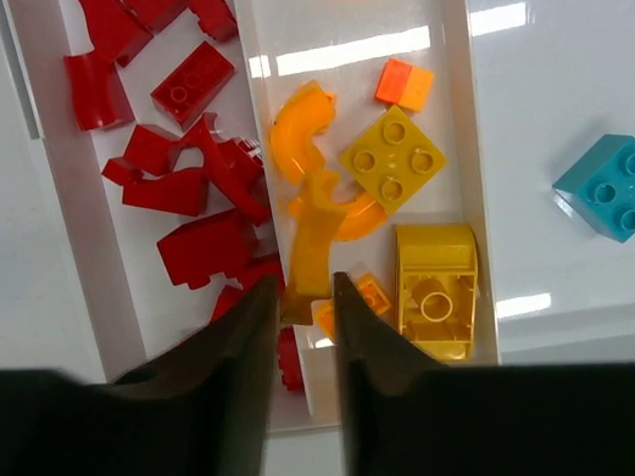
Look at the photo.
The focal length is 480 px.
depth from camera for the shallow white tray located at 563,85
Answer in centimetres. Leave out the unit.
19.8
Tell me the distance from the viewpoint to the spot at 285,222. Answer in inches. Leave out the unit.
7.7
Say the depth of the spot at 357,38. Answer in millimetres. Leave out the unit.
196
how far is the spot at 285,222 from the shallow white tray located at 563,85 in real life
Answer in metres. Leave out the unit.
0.130
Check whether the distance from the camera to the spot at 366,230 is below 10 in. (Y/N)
Y
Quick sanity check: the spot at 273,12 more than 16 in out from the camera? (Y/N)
N
